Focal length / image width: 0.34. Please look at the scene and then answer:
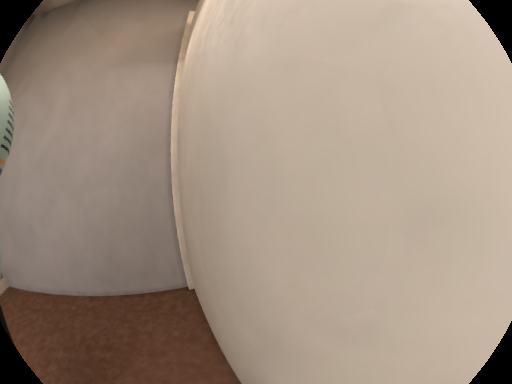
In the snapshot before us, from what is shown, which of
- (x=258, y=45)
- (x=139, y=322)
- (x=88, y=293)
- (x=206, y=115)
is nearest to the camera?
(x=258, y=45)

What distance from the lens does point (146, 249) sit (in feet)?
2.942

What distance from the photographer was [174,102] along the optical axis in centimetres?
89.2

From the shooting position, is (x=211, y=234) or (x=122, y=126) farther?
(x=122, y=126)

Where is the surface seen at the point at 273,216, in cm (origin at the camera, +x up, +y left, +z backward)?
(-1.7, -1.2, -11.6)

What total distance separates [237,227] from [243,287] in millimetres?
75

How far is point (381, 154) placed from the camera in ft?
0.165

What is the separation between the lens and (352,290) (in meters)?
0.062

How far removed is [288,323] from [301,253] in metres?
0.069

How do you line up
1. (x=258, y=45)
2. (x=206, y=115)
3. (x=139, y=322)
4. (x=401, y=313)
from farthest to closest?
(x=139, y=322) > (x=206, y=115) > (x=258, y=45) > (x=401, y=313)

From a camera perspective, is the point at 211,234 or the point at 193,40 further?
the point at 193,40

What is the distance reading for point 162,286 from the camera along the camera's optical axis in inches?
37.13

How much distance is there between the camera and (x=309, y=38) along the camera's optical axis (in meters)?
0.066

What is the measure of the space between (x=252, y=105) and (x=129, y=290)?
1332 mm

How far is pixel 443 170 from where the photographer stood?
30 mm

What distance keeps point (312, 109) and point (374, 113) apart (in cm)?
3.4

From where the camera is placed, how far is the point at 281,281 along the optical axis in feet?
0.369

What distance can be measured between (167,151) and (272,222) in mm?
1026

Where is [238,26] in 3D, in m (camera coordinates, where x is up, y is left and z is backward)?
(0.198, 0.021, -0.138)

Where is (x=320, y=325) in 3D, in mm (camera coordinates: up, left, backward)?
(-81, -39, -78)

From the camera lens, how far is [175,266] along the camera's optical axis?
3.256 ft

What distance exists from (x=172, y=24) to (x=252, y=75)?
5.118 ft
